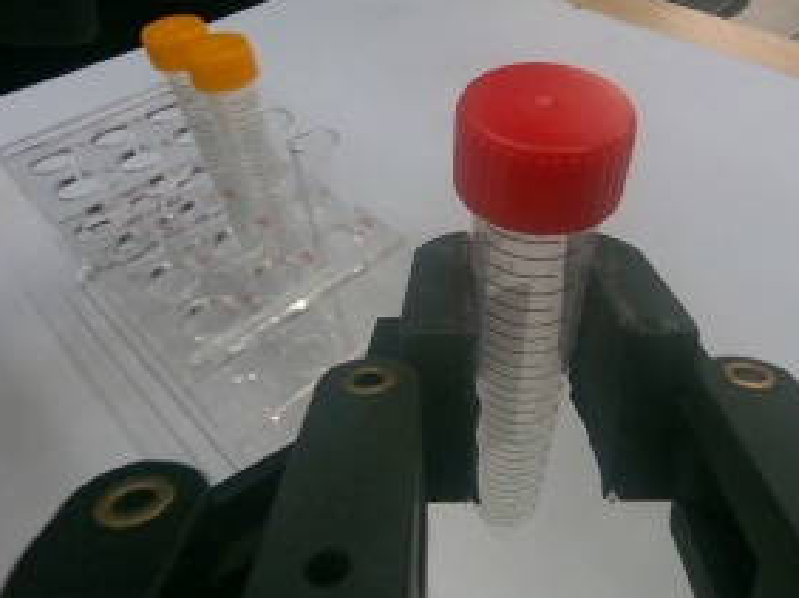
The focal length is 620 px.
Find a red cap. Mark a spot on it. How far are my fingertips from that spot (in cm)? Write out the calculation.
Where the fingertips would meet: at (527, 328), depth ~ 11.2 cm
Red cap: at (548, 120), depth ~ 6.2 cm
Ahead = object depth - fingertip depth = 6.2 - 11.2 = -5.0 cm
Right of the fingertips ~ -0.2 cm
Down from the fingertips ~ -2.4 cm
Straight-line distance = sqrt(ahead**2 + right**2 + down**2) = sqrt((-5.0)**2 + (-0.2)**2 + (-2.4)**2) = 5.5 cm
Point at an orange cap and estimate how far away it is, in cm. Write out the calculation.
Location: (222, 63)
Edge pixels: (188, 63), (256, 63)
Span in the image = 256 - 188 = 68 px
Physical span ~ 2.0 cm
Depth = focal length * physical span / span in the image = 620 * 2.0 / 68 = 18.2 cm
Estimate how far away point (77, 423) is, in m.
0.240
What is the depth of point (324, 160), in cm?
18.4
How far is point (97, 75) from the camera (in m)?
0.428
